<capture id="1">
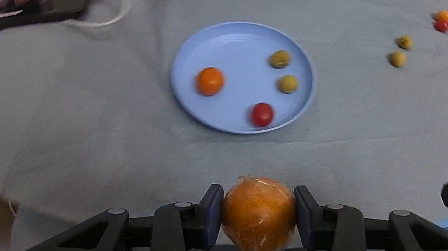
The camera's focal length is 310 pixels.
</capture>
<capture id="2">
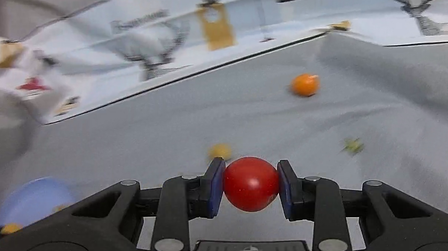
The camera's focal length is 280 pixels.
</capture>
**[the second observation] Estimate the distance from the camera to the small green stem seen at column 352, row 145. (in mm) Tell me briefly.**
343 mm from the camera.

